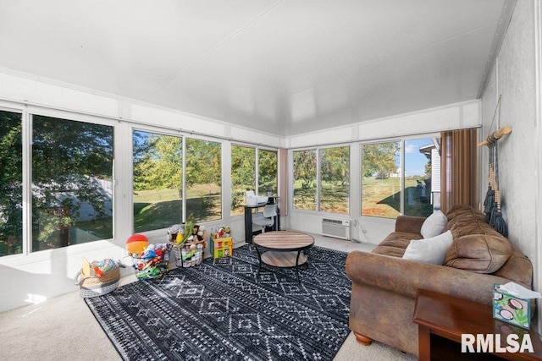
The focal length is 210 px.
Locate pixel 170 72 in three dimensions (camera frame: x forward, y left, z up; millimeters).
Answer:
(2326, 1094, 1182)

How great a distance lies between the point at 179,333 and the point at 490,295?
2.23m

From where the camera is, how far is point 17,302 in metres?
2.24

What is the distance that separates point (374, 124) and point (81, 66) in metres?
4.46

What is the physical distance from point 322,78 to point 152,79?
77.4 inches

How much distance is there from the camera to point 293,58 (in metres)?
2.07

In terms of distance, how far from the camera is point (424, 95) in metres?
2.99

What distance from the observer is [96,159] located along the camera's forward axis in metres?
2.83

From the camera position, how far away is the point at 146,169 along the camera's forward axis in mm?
3281

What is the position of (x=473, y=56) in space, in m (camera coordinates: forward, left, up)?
(2.05, -1.95, 1.20)

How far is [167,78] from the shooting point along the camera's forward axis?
2463 millimetres

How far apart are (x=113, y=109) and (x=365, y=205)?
461 centimetres

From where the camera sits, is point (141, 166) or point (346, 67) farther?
point (141, 166)

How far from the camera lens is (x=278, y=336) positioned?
70.1 inches

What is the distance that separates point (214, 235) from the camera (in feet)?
12.1

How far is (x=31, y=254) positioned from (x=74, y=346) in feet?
4.38

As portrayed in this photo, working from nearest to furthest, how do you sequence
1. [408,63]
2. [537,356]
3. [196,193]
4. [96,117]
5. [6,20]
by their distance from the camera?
[537,356] → [6,20] → [408,63] → [96,117] → [196,193]

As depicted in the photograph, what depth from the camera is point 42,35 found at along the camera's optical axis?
5.58 ft

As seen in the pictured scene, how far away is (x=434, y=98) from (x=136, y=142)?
4.43 meters

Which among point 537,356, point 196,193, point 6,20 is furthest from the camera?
point 196,193

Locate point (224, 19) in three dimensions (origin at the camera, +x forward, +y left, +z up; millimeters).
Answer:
(1561, 338, 1177)

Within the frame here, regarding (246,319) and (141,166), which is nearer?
(246,319)

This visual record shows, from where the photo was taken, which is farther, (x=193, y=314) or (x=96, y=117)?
(x=96, y=117)
